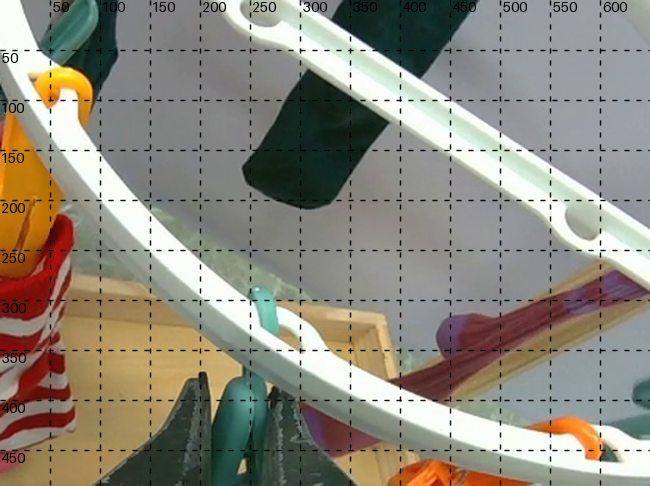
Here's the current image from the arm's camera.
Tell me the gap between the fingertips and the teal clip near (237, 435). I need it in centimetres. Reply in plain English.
The teal clip near (237, 435) sits 2.2 cm from the gripper's fingertips.
